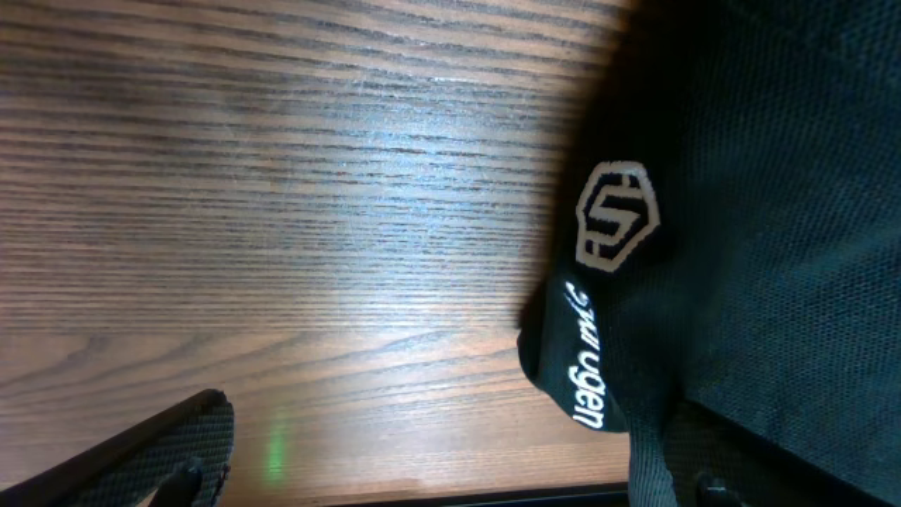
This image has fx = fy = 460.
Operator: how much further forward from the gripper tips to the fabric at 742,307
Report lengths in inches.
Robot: 0.4 in
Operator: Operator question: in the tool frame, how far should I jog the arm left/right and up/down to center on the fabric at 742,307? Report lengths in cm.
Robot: right: 6.1 cm and up: 2.1 cm
